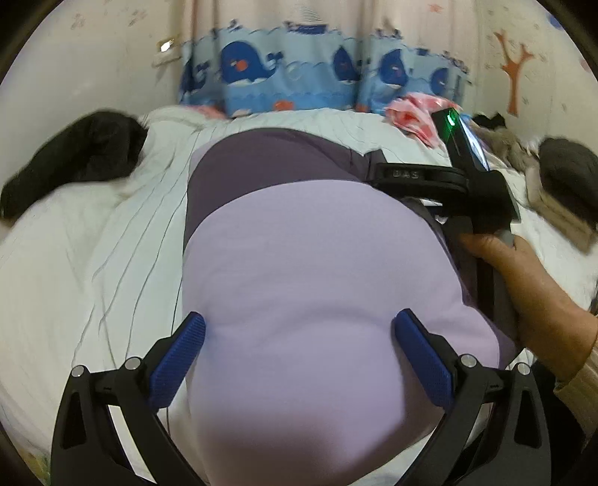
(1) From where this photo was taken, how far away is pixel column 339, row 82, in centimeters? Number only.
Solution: 92.3
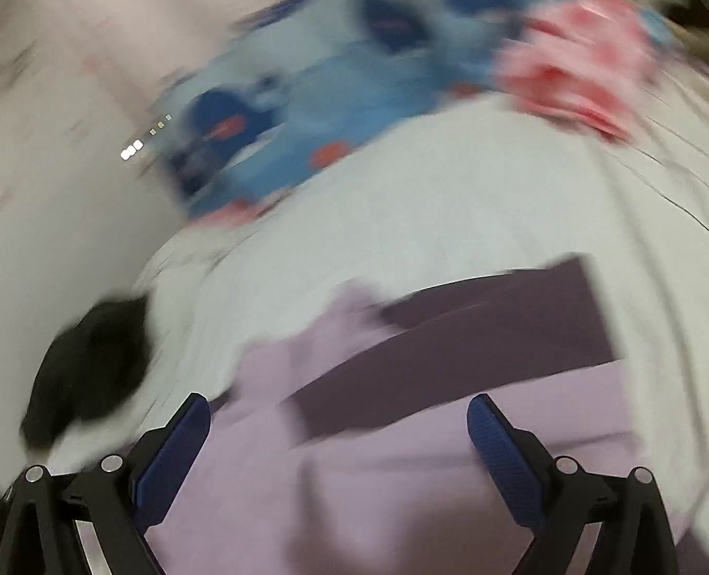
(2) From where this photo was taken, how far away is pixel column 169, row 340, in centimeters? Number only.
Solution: 66.3
